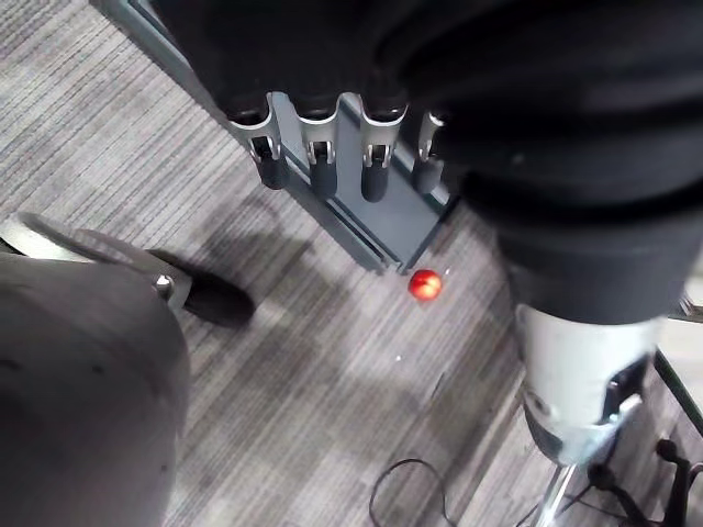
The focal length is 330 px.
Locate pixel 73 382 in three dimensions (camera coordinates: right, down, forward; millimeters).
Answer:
(-106, 40, 123)

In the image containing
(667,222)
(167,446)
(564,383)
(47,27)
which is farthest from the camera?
(47,27)

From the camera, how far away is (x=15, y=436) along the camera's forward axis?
9.2cm

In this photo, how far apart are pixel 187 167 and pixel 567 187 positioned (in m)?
0.567

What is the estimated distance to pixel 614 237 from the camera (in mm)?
65

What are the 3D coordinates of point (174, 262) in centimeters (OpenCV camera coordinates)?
(-29.2, -1.5, 52.1)

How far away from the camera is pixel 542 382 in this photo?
11.6 centimetres

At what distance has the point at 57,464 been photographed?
0.101 m

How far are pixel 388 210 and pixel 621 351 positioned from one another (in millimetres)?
429

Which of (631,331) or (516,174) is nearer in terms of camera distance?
(516,174)

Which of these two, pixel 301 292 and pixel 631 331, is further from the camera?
pixel 301 292

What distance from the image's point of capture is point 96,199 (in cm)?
48.5

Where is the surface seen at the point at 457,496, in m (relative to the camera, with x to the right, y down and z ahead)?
(0.208, 0.487, 0.729)

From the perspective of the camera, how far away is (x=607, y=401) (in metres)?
0.112

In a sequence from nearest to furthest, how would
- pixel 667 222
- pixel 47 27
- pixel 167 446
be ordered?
pixel 667 222
pixel 167 446
pixel 47 27

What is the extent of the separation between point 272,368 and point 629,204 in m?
0.583

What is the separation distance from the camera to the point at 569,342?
0.311 feet

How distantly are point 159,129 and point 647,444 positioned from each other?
4.871 ft

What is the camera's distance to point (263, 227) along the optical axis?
0.561m

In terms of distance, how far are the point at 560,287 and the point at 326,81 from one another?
0.074 m

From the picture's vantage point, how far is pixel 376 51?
0.212 ft

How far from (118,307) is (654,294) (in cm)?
23.8

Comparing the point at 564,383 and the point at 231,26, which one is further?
the point at 564,383
